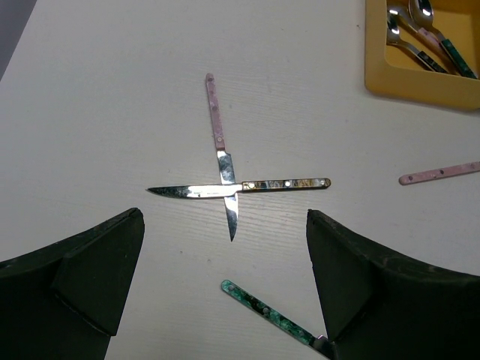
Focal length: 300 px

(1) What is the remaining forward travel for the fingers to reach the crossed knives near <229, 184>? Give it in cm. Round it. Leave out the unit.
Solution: 15
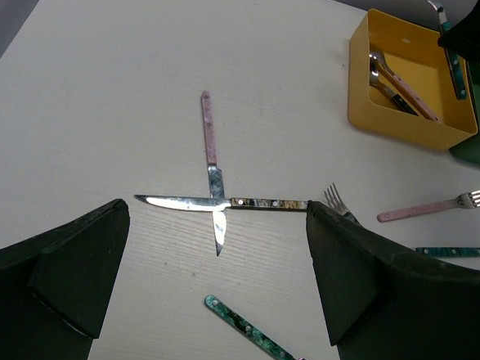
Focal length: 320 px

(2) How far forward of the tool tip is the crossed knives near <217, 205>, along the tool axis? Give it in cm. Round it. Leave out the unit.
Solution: 14
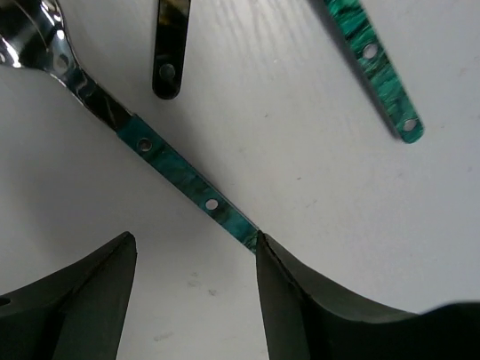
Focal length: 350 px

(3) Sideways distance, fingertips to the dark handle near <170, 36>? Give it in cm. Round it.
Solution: 1 left
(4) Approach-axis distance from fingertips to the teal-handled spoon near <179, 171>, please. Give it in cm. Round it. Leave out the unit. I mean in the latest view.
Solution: 4
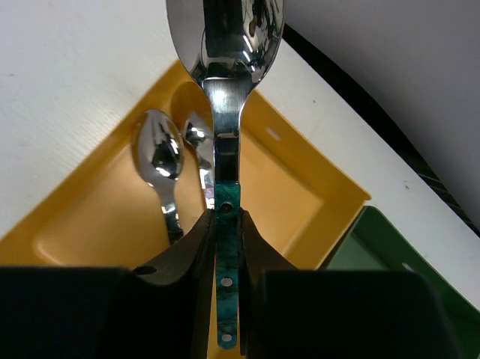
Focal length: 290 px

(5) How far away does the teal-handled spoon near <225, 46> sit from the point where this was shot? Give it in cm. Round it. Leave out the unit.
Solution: 10
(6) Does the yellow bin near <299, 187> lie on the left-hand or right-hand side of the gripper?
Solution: right
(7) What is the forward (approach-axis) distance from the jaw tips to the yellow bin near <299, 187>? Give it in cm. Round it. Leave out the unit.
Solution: 10
